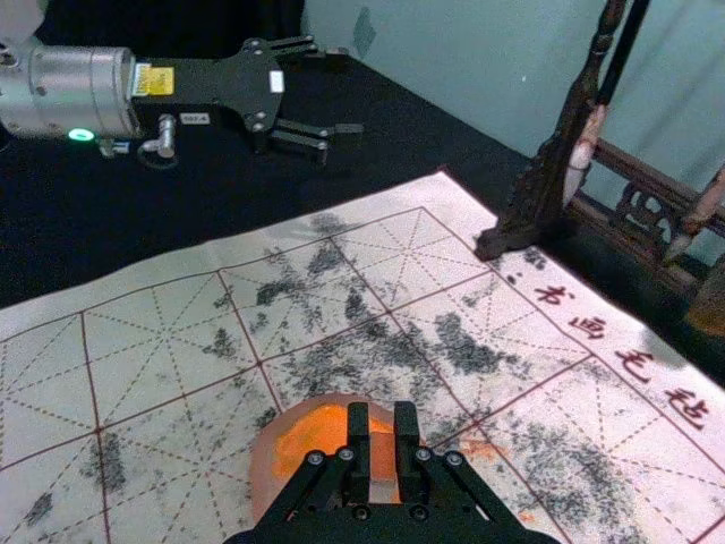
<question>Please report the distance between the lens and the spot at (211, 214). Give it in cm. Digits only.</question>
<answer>40.9</answer>
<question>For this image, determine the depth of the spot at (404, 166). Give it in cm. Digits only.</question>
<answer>47.8</answer>
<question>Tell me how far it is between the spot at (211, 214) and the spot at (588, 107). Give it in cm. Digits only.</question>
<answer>31.5</answer>
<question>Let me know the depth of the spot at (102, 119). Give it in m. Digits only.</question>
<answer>0.278</answer>
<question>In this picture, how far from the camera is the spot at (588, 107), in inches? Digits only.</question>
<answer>11.3</answer>
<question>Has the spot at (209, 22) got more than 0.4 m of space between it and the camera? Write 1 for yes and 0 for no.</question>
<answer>1</answer>
